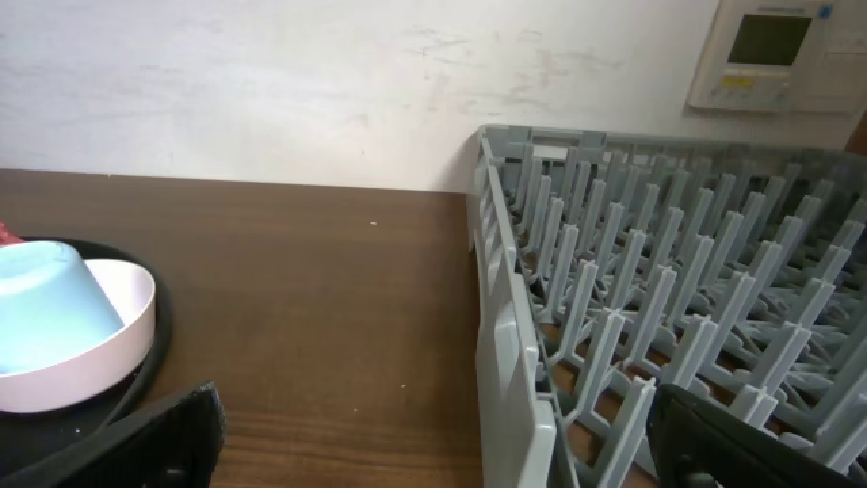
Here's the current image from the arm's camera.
If you push the white bowl located at (41,391) toward the centre of the photo, on which side of it are you, right or left?
(A) right (B) left
B
If the gripper slid straight sideways into the light-blue cup, which side of the light-blue cup, as the camera sees it, would take the hit, right or left?
(A) right (B) left
A
With the camera held level facing south, which way from centre lies the white bowl located at (41,391), east or west?
(A) east (B) west
A
